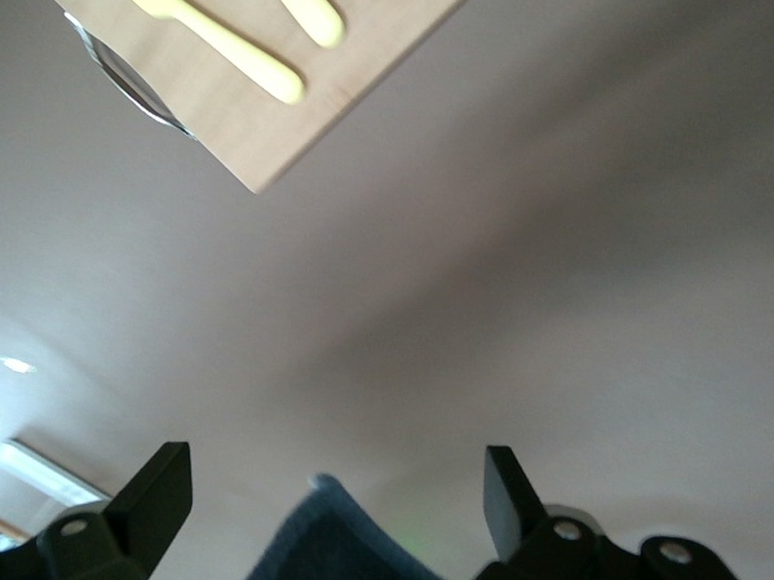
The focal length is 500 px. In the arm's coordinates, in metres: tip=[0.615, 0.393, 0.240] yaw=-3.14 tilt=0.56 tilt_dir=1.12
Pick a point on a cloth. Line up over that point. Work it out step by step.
Cloth: at (334, 543)
Spot straight below the gripper: (446, 167)
Gap right in the image ≈ 0.005 m, after correcting for the viewing angle (in raw pixels, the point is left of the landing spot)
Gap up in the image ≈ -0.008 m
Image right, in the arm's axes = (cos(yaw), sin(yaw)) = (cos(-3.14), sin(-3.14)) = (-1.000, -0.002)
Image up, in the arm's axes = (-sin(yaw), cos(yaw)) = (0.002, -1.000)
Move = gap right * image right + gap up * image up = 0.005 * (-1.000, -0.002) + (-0.008) * (0.002, -1.000) = (-0.005, 0.008) m
New position = tip + move = (0.615, 0.393) + (-0.005, 0.008) = (0.610, 0.401) m
Distance to move = sqrt((-0.005)^2 + 0.008^2) = 0.009 m
Lined up to begin with (within 0.02 m)? 0.009 < 0.02, so yes
